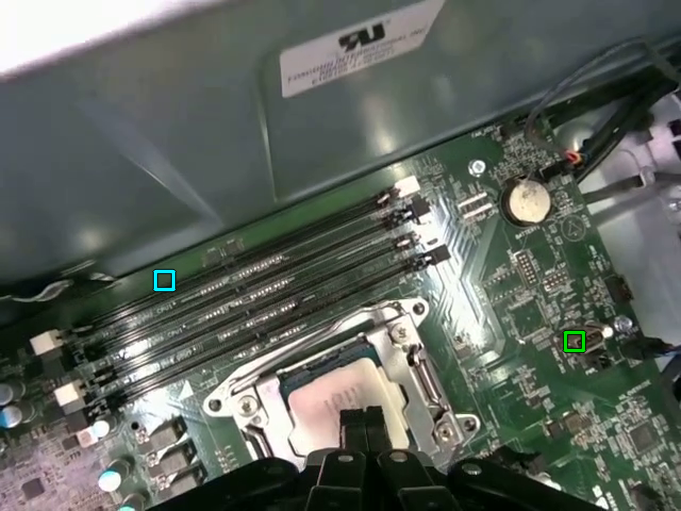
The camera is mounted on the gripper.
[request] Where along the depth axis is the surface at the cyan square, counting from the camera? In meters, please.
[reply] 0.172
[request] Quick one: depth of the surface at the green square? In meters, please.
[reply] 0.181
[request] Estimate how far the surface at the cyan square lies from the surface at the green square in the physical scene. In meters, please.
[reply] 0.175
